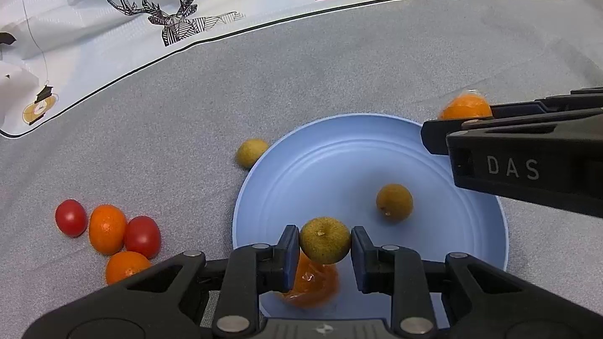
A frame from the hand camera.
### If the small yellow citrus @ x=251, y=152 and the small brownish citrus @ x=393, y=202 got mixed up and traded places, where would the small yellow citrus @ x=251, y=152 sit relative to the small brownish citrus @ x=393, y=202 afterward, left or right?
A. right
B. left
A

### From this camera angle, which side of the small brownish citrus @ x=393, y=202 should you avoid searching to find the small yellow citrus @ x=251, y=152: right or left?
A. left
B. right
B

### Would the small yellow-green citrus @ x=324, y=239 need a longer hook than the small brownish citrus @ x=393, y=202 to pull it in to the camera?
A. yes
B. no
B

